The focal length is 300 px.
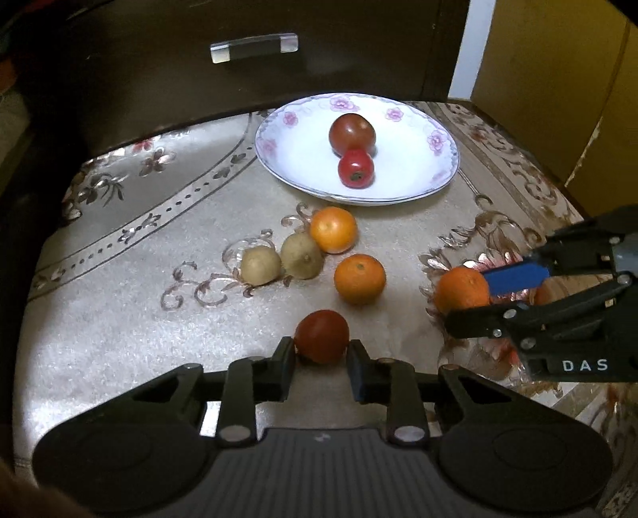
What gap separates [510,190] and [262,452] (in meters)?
0.319

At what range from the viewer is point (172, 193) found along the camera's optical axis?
24.3 cm

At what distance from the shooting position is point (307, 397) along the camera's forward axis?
15.4 cm

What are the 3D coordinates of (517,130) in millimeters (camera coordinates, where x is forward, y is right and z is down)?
(645, 570, -420)

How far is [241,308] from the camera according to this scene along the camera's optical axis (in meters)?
0.184

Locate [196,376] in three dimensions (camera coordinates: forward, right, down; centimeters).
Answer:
(8.3, -3.8, 3.1)

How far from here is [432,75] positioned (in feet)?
1.051

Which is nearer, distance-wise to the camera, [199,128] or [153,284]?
[153,284]

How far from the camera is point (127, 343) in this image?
6.41 inches

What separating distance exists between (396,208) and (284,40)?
0.212m

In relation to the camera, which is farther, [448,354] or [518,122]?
[518,122]

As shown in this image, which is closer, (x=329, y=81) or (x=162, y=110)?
(x=162, y=110)

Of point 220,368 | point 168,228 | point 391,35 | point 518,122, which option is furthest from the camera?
point 518,122

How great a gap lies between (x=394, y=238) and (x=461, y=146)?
182mm

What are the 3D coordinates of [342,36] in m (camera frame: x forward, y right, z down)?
(0.256, 0.025, -0.271)

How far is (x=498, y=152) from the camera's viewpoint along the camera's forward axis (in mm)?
296

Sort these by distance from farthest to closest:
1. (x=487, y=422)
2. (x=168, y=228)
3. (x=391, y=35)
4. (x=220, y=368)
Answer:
1. (x=391, y=35)
2. (x=168, y=228)
3. (x=220, y=368)
4. (x=487, y=422)

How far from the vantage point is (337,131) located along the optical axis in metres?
0.234

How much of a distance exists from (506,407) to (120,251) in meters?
0.263

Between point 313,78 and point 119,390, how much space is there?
0.360 meters

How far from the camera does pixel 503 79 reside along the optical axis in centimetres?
61.4

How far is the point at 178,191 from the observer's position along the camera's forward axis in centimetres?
24.5

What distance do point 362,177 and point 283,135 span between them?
3.92 inches
